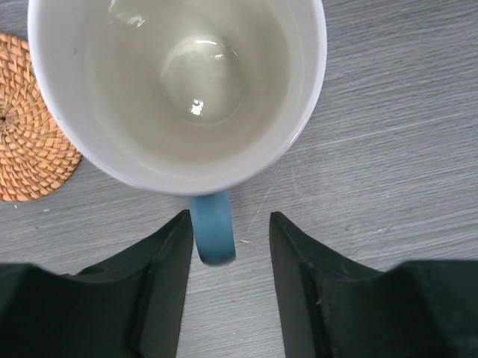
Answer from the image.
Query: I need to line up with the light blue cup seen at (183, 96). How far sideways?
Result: My estimate is 2.7 centimetres to the left.
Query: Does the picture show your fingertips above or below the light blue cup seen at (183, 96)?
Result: The fingertips appear below the light blue cup seen at (183, 96) in the picture.
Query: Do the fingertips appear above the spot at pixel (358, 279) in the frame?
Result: Yep.
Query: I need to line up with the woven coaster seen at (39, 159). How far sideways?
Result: My estimate is 12.8 centimetres to the left.
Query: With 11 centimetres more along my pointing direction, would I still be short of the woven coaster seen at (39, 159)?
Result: nope
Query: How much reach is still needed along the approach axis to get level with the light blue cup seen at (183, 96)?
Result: 6.0 centimetres.
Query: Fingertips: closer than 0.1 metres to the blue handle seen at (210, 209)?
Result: yep
